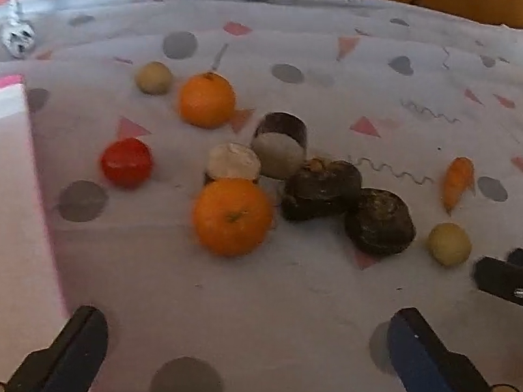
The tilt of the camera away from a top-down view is 44 deg.
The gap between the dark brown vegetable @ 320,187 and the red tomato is 0.075 meters.
